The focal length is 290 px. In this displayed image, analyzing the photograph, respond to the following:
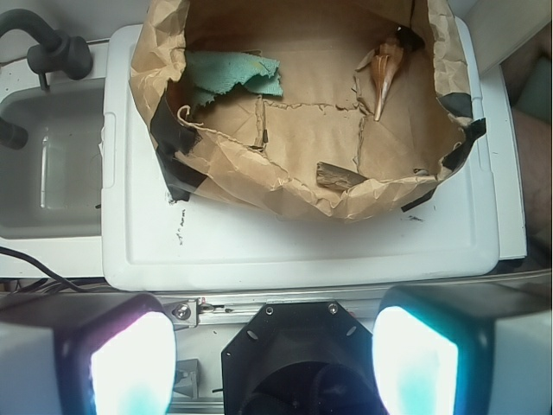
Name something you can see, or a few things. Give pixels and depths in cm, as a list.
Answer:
- white plastic slab (301, 250): 28.6 cm
- white sink (42, 164): 34.0 cm

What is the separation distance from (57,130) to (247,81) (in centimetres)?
25.1

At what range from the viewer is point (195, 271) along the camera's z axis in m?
0.288

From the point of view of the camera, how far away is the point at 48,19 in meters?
0.285

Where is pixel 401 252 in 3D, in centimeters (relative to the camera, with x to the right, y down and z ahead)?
(14.0, 4.1, 28.4)

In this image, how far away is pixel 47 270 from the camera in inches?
11.91

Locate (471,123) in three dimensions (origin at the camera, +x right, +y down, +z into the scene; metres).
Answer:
(0.137, -0.058, 0.177)

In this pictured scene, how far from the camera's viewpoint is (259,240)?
0.288 m

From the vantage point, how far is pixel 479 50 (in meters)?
0.291

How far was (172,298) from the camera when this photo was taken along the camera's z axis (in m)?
0.291

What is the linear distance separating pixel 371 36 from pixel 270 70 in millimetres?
119

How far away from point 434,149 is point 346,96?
0.105 metres

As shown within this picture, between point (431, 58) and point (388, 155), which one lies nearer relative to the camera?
point (431, 58)

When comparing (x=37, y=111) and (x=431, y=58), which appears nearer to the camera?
(x=431, y=58)

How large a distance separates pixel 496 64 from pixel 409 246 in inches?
8.40

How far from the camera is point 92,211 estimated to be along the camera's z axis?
0.328m

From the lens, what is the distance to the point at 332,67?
305mm
